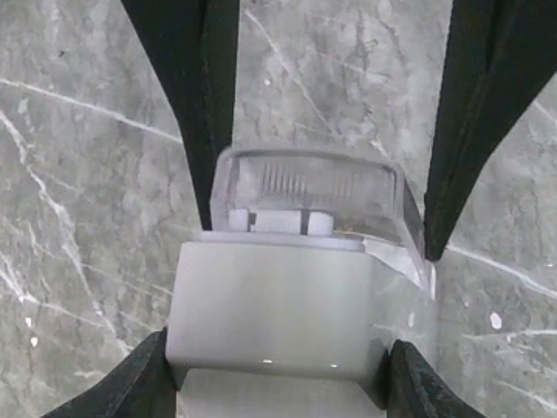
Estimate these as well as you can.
Question: how far away is the spot at (242,225) from the camera in this shot
(in centimeters) Reply in plain English.
Answer: The depth is 13.2 centimetres.

Question: Report the depth value at the spot at (123,30). (in centimeters) Reply in plain English.
Answer: 39.1 centimetres, roughly.

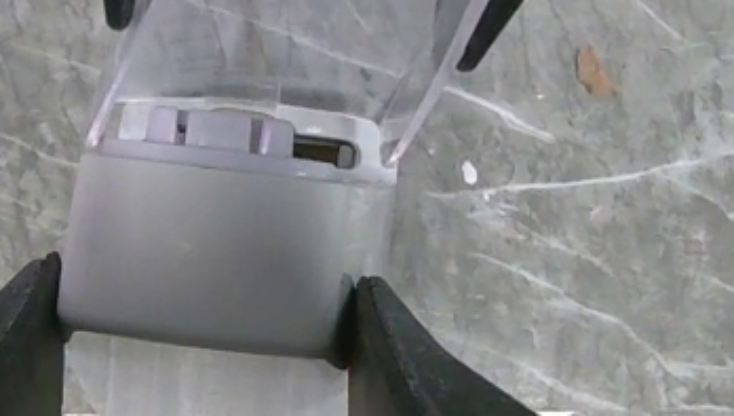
Question: how far away is the spot at (583,9) from the camera in this shot
(in centimeters) Reply in plain English.
Answer: The depth is 34.2 centimetres.

Question: Report the depth value at the spot at (728,273). (in centimeters) Reply in plain English.
Answer: 33.9 centimetres, roughly.

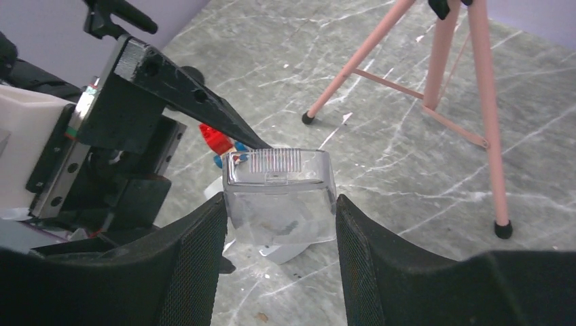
Question: how far away is the spot at (138,81) from the camera in this shot
(in centimeters) Reply in plain English.
Answer: The depth is 14.8 centimetres.

Question: Report the depth value at the spot at (152,244). (in centimeters) Reply in plain English.
Answer: 8.2 centimetres, roughly.

